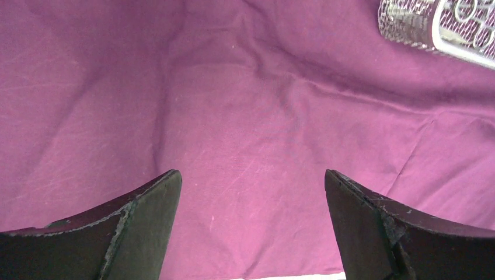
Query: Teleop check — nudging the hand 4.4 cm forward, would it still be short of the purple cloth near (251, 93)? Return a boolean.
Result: True
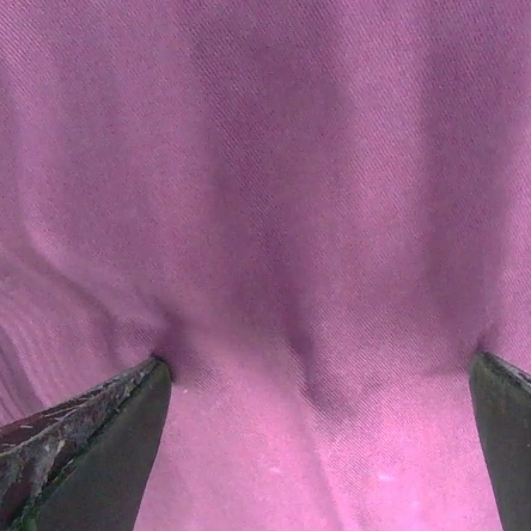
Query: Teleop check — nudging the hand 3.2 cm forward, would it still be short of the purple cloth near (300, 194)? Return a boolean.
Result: False
